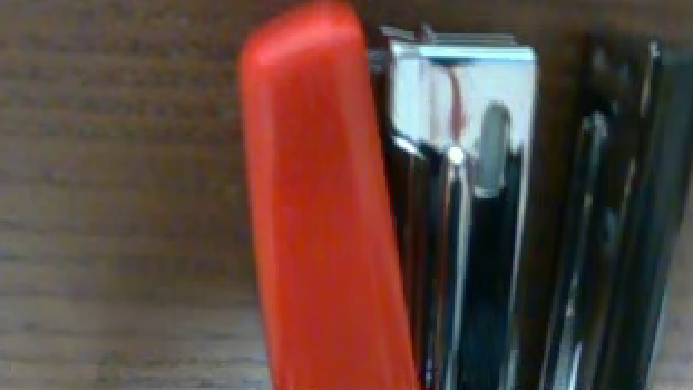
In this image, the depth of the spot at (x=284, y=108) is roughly 6.2 cm.
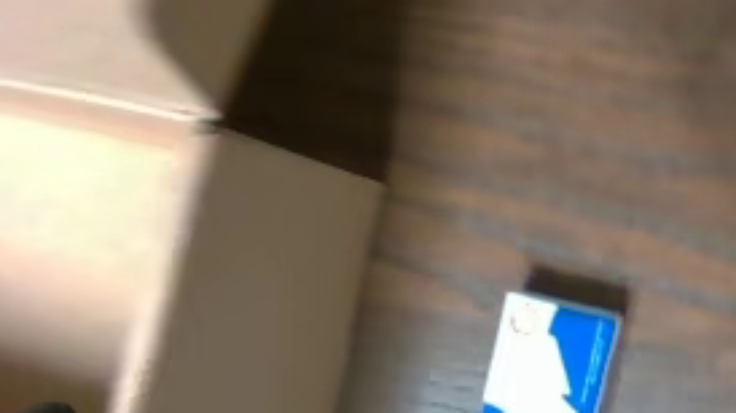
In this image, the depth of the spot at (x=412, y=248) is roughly 26.5 cm.
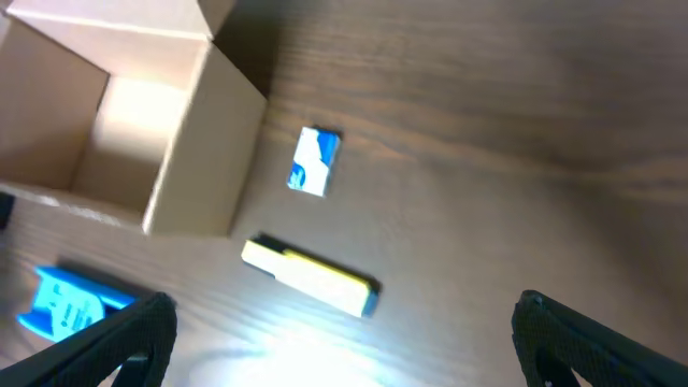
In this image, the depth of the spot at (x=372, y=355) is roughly 27.4 cm.
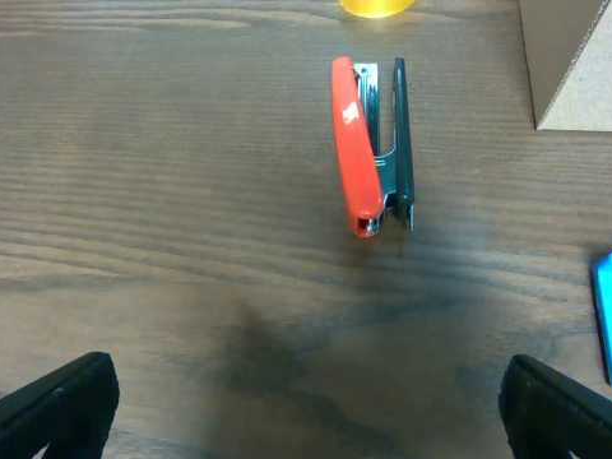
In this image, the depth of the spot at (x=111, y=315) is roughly 19.2 cm.
